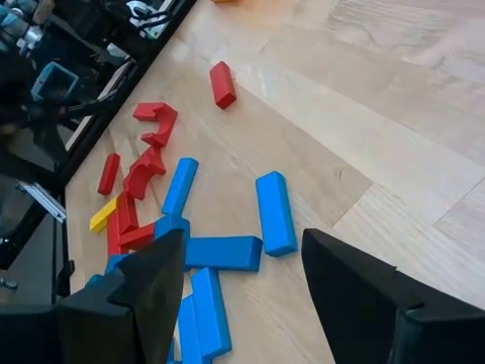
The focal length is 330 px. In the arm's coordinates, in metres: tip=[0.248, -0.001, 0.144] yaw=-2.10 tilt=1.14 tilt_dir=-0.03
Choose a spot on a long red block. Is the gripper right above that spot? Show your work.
Long red block: at (136, 239)
Spot straight below the gripper: (412, 307)
Gap right in the image ≈ -0.279 m
Gap up in the image ≈ 0.118 m
Image right, in the arm's axes = (cos(yaw), sin(yaw)) = (cos(-2.10), sin(-2.10)) = (-0.505, -0.863)
Image up, in the arm's axes = (-sin(yaw), cos(yaw)) = (0.863, -0.505)
Move = gap right * image right + gap up * image up = -0.279 * (-0.505, -0.863) + 0.118 * (0.863, -0.505) = (0.243, 0.181) m
Goal = tip + move = (0.248, -0.001) + (0.243, 0.181) = (0.491, 0.180) m
Distance to move = sqrt(0.243^2 + 0.181^2) = 0.303 m
Lined up (within 0.02 m)? 0.303 >= 0.02, so no
